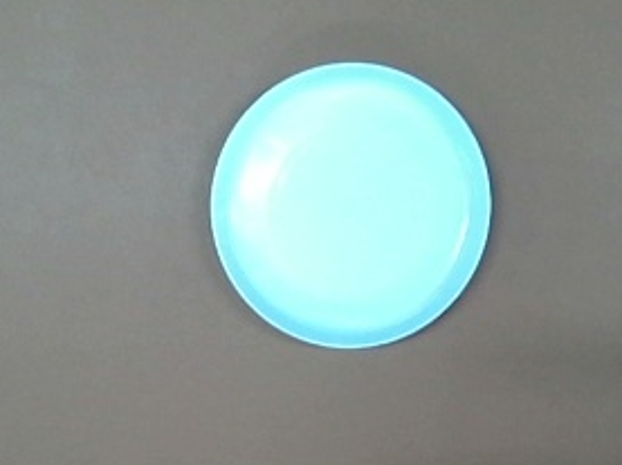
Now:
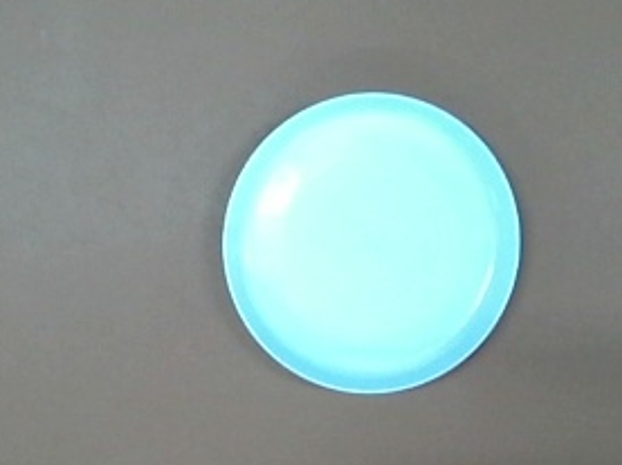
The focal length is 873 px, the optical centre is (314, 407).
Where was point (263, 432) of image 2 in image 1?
[255, 389]
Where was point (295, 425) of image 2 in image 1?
[285, 382]
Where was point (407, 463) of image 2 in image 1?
[392, 416]
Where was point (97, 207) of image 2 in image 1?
[92, 180]
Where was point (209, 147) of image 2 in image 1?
[197, 119]
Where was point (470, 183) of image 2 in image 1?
[443, 145]
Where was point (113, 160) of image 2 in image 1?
[106, 134]
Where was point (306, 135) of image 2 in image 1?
[287, 105]
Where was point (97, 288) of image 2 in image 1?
[94, 257]
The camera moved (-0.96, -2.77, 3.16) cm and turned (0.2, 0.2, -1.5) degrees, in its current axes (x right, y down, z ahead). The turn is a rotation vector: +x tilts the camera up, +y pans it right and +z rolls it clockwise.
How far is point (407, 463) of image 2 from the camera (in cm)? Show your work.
Same point in image 1: (392, 416)
Lens distortion: small
Without the rotation = (392, 416) rotated by (-0.2, -0.2, 1.5) degrees = (389, 421)
Disparity in y = 421 − 463 = -42 px
Pixels from centre = 421 − 407 = 14 px
Depth = (focal length × move down − pixels from centre × move ahead) ÷ disparity = (873 × (-2.77) − 14 × 3.16) ÷ (-42) = (-2418.21 − 44.24) ÷ (-42) = -2462.45 ÷ (-42) = 58.6 cm
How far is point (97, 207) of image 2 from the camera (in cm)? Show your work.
Same point in image 1: (92, 180)
Lens distortion: small
Without the rotation = (92, 180) rotated by (-0.2, -0.2, 1.5) degrees = (95, 177)
Disparity in y = 177 − 207 = -30 px
Pixels from centre = 177 − 407 = -230 px
Depth = (focal length × move down − pixels from centre × move ahead) ÷ disparity = (873 × (-2.77) − (-230) × 3.16) ÷ (-30) = (-2418.21 − (-726.8)) ÷ (-30) = -1691.41 ÷ (-30) = 56.4 cm
